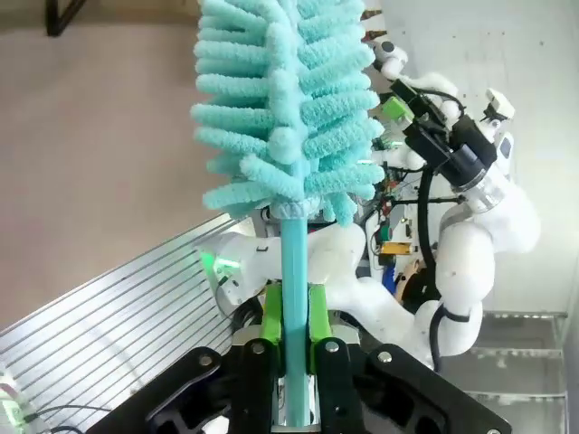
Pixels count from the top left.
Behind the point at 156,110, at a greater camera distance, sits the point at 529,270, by 236.4 centimetres.
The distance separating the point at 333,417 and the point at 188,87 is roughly 71.8 centimetres.
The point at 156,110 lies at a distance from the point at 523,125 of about 317.9 centimetres.
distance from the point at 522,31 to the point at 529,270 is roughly 251.3 centimetres
